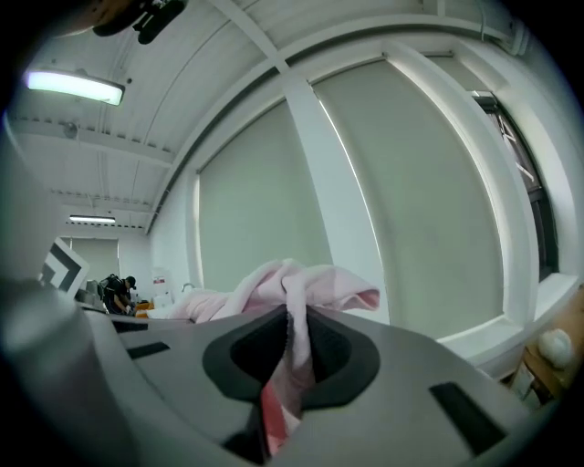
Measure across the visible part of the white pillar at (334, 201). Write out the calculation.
True span: about 22.1 cm
Edges: (318, 206), (362, 193)
Span in the image = sqrt((362 - 318)^2 + (206 - 193)^2) = 46 px
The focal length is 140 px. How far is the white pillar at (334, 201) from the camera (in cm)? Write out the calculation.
Distance = focal length * true span / span in the image = 140 * 22.1 / 46 = 67.3 cm
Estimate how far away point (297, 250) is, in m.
0.889
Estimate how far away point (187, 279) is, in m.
1.410
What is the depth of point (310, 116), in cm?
73.6
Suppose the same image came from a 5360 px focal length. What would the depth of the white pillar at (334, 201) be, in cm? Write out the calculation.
Distance = focal length * true span / span in the image = 5360 * 22.1 / 46 = 2575.1 cm
